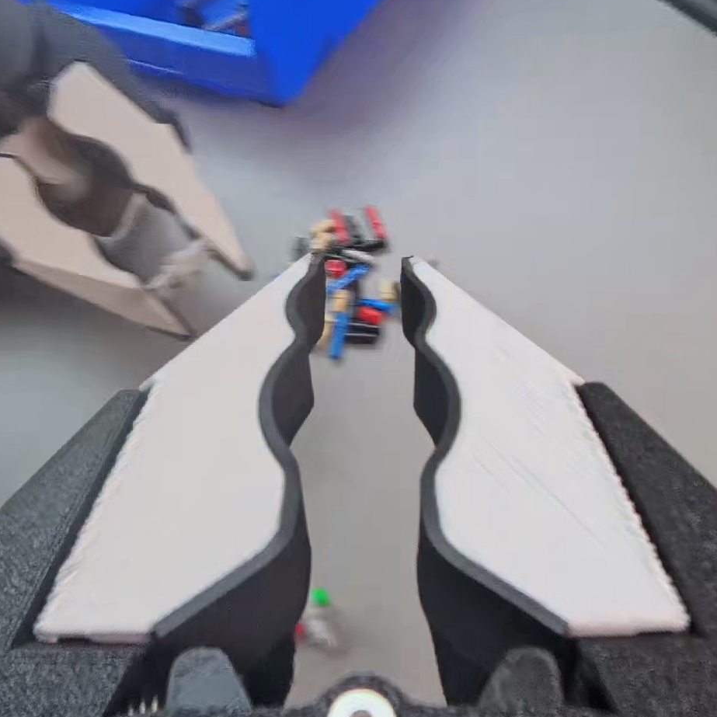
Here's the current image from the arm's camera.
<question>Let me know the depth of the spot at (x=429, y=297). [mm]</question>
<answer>118 millimetres.</answer>
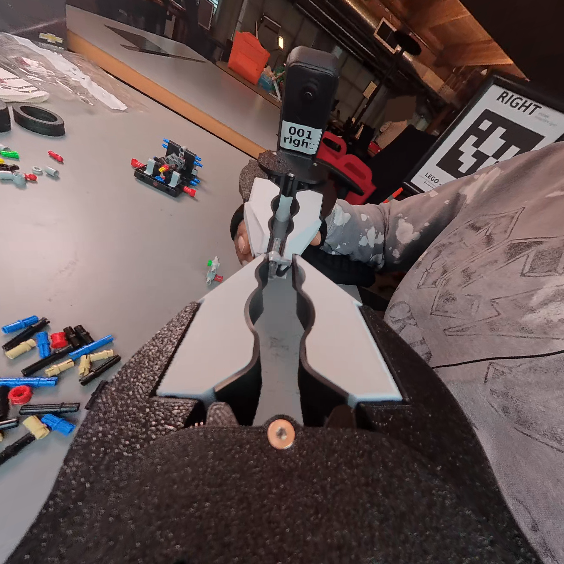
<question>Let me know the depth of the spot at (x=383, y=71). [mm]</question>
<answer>4728 millimetres.</answer>
